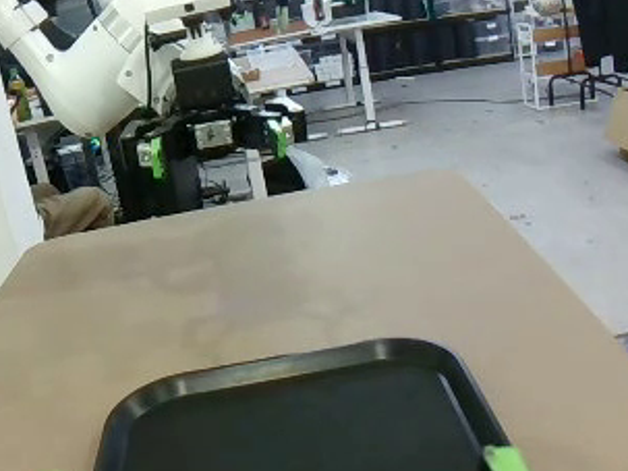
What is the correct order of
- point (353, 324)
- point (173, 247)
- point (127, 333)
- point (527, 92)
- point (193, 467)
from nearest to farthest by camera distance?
point (193, 467) → point (353, 324) → point (127, 333) → point (173, 247) → point (527, 92)

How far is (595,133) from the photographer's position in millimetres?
4087

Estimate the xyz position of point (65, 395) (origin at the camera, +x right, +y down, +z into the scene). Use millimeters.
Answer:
(-204, 133, 594)

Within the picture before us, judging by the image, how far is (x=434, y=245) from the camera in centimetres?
74.2

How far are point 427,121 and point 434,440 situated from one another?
4.64 metres

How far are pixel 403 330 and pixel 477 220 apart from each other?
22.6 cm

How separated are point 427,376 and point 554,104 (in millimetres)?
4692

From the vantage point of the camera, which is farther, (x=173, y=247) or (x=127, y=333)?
(x=173, y=247)

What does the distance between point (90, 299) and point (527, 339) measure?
0.46 meters

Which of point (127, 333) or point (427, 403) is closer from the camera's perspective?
point (427, 403)

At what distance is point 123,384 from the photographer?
596mm

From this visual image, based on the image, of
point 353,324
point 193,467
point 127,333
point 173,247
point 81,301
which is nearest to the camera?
point 193,467

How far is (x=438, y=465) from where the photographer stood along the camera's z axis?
0.43 meters

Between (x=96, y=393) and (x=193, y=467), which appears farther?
(x=96, y=393)

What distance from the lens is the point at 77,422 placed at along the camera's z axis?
1.819 ft

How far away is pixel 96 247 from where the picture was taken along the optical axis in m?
0.93

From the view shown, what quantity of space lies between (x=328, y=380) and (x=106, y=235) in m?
0.52

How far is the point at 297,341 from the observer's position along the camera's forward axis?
24.17 inches

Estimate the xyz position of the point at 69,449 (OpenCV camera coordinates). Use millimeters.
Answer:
(-176, 157, 517)

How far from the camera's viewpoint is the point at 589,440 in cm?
42.6

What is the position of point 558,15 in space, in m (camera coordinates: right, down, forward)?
(1.802, -1.569, 5.150)

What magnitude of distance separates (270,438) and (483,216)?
0.39 meters

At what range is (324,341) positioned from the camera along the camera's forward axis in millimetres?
607
